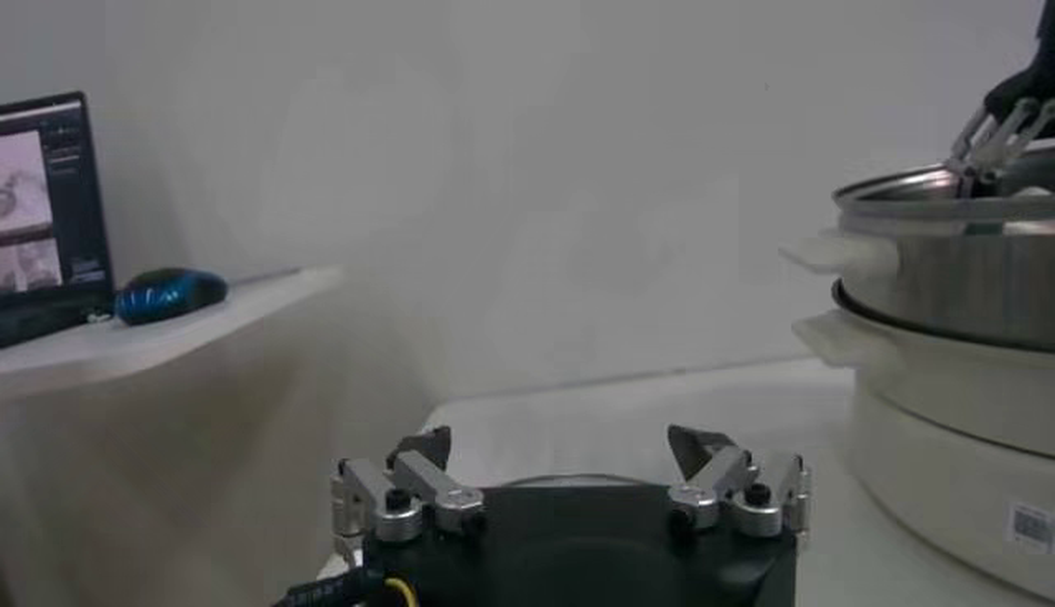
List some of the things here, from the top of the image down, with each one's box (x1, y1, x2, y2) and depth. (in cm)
black laptop: [0, 92, 114, 348], 63.5 cm
blue computer mouse: [115, 269, 229, 325], 42.3 cm

